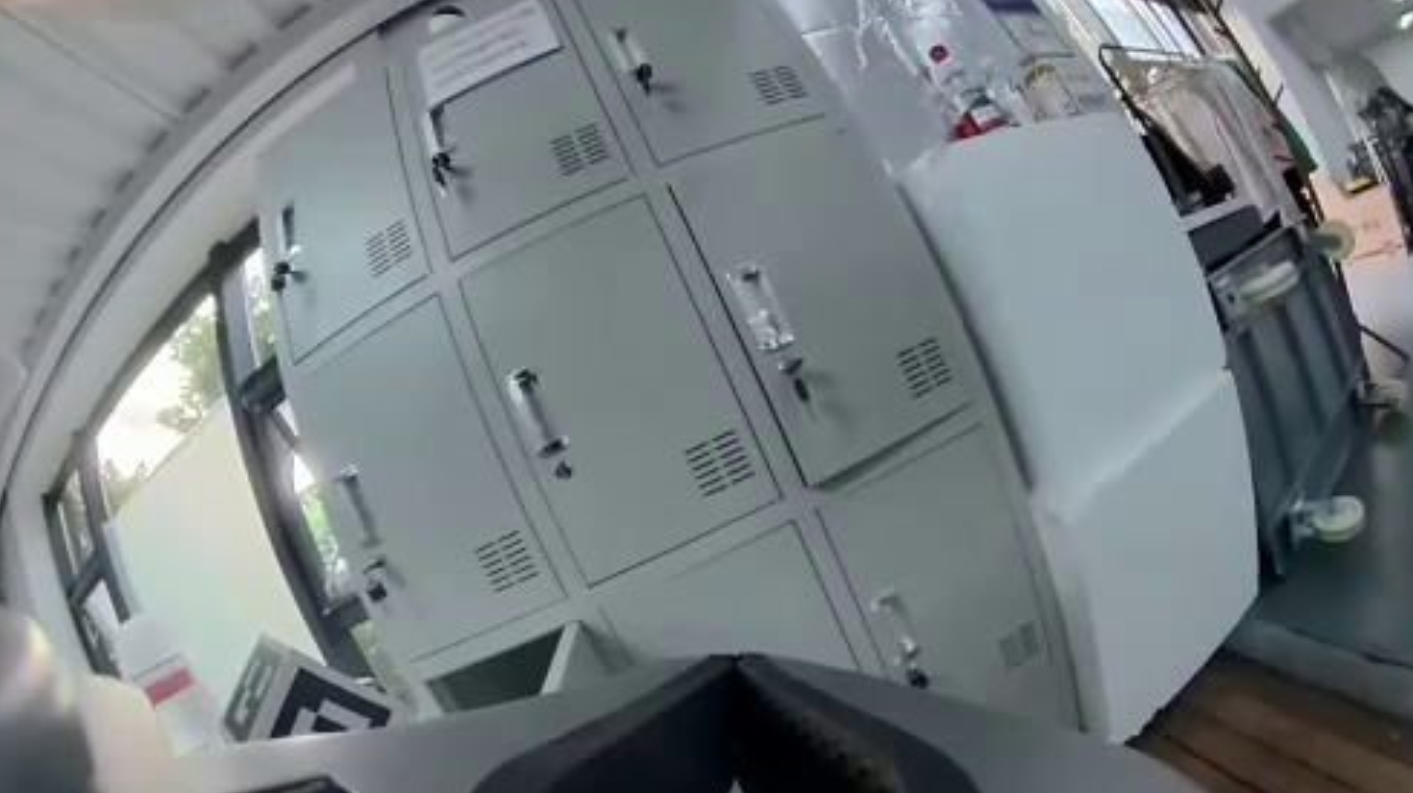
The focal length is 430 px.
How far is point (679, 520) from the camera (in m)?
0.509
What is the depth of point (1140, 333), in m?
0.530
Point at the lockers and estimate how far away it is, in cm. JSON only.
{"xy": [670, 393], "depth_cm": 50.7}
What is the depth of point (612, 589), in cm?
50.0
